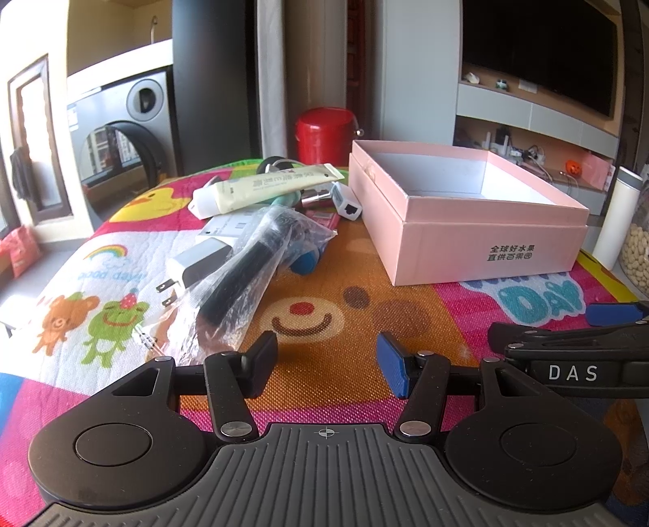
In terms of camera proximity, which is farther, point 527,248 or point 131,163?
point 131,163

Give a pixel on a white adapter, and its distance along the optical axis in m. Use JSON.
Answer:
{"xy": [347, 203], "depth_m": 0.301}

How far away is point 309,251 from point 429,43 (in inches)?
67.52

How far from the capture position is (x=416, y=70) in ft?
4.452

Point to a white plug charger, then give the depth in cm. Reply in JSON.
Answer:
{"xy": [191, 268], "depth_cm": 17.9}

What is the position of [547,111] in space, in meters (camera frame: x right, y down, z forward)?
(1.516, -1.092, 1.452)

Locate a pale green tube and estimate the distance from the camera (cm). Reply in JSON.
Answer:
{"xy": [264, 189], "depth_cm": 24.9}

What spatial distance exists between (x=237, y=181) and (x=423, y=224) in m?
0.160

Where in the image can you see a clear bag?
(248, 264)

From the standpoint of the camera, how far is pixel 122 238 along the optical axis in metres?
0.276

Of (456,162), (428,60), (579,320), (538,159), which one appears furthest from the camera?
(538,159)

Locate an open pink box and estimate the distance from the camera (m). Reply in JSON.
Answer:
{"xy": [483, 243], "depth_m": 0.202}

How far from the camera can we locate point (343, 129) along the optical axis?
1102 mm

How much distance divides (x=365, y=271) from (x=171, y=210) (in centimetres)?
25.2

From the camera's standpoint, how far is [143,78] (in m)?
0.892

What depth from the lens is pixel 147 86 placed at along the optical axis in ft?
2.998

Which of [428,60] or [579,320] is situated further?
[428,60]

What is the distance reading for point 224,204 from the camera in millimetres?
245

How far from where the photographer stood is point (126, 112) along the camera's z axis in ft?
3.125

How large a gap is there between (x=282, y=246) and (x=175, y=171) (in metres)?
1.207

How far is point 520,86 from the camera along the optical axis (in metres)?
1.489

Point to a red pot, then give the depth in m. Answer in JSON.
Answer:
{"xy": [325, 134], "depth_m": 1.097}

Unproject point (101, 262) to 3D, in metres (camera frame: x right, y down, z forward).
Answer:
(-0.218, -0.008, 0.236)
